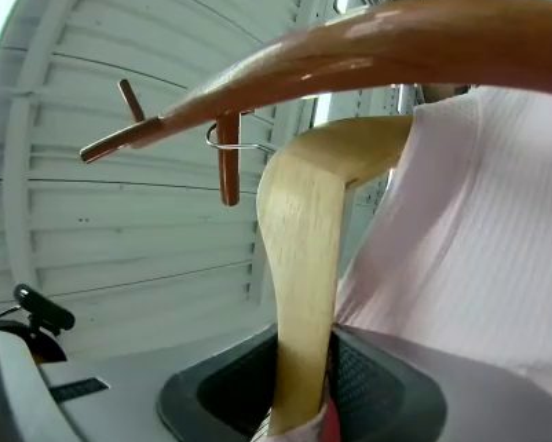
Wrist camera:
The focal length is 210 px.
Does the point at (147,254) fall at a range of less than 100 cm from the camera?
No.
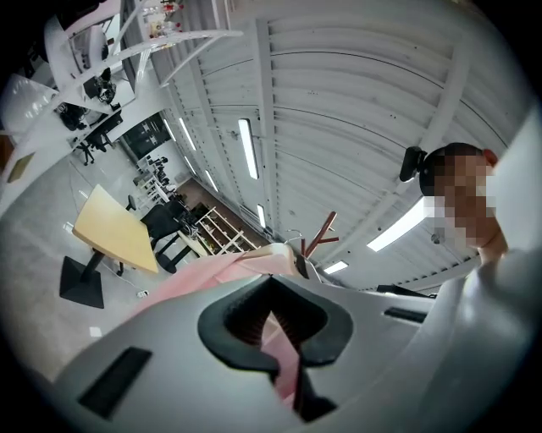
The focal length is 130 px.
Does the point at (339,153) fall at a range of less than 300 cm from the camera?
Yes.
